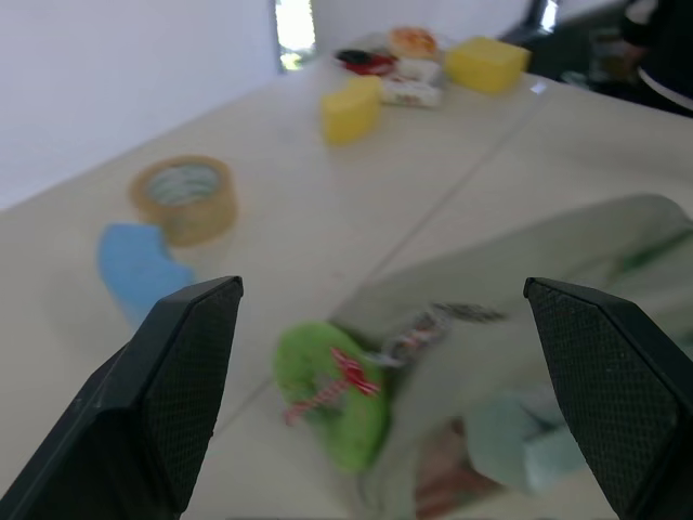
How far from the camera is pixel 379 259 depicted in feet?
1.435

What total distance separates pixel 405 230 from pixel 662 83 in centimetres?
74.4

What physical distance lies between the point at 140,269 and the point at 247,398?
0.469 ft

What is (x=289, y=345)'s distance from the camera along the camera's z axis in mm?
228

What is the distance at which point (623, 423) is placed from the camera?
0.224 feet

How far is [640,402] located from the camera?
64 millimetres

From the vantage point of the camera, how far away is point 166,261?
36.7cm

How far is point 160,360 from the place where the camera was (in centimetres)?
6.4

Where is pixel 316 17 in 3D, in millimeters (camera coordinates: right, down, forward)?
(-63, -513, 887)

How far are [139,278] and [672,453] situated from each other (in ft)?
1.197

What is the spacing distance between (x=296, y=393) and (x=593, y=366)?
17.4 centimetres

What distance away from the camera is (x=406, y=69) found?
719 mm

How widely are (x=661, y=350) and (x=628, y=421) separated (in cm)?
1.2

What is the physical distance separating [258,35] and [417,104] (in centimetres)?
46.9

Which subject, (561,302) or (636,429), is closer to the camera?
(636,429)

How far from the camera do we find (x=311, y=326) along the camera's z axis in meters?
0.225

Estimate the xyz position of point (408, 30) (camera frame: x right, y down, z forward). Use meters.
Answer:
(0.114, -0.428, 0.782)

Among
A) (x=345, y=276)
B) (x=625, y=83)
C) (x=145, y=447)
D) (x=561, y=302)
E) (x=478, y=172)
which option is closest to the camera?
(x=145, y=447)

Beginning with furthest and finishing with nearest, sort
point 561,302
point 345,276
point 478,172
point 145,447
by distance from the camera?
point 478,172 → point 345,276 → point 561,302 → point 145,447

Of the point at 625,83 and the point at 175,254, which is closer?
the point at 175,254

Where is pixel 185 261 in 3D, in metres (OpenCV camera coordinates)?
(-0.164, -0.001, 0.434)

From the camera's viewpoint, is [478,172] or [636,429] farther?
[478,172]

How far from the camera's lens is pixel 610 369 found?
0.235 ft
